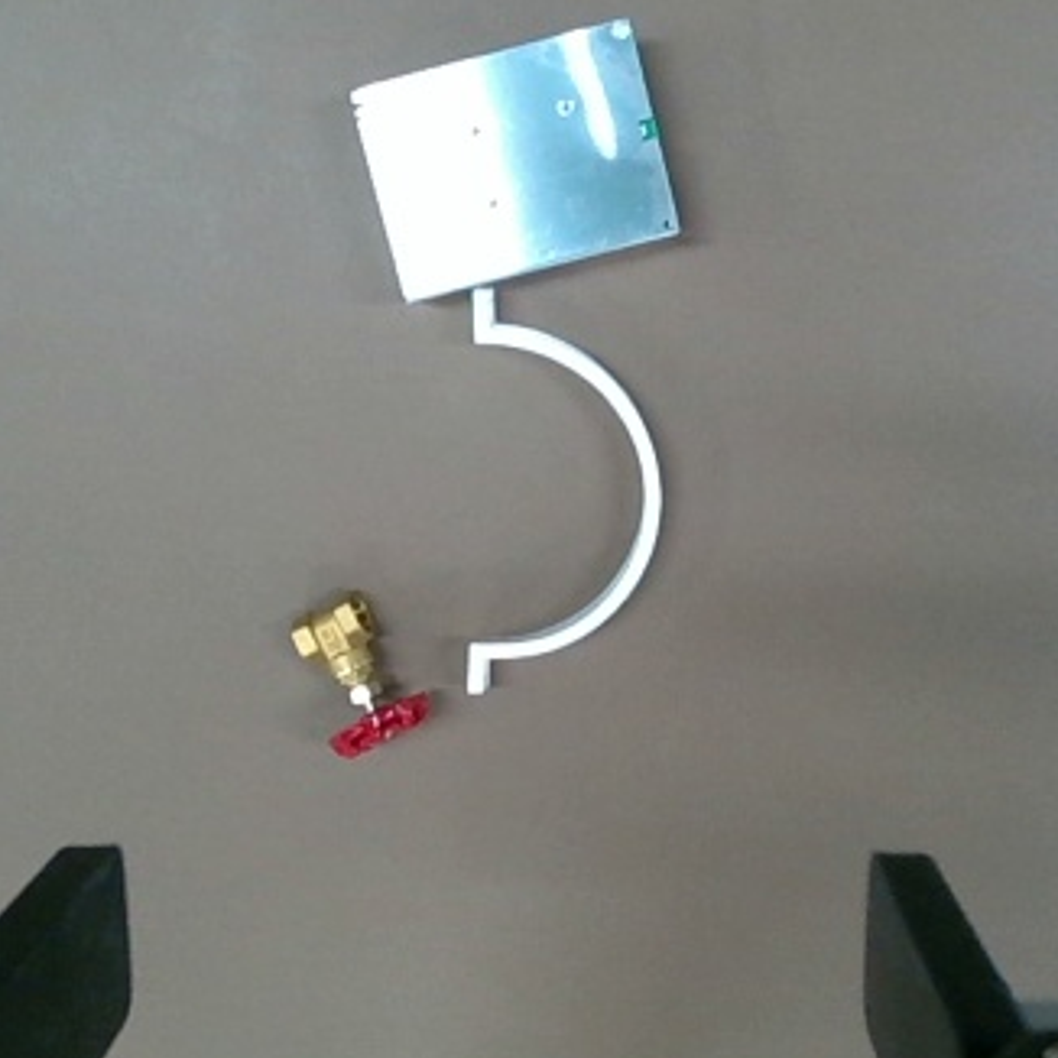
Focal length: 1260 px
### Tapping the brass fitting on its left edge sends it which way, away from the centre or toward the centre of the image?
Toward the centre

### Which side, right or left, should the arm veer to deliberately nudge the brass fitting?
Left

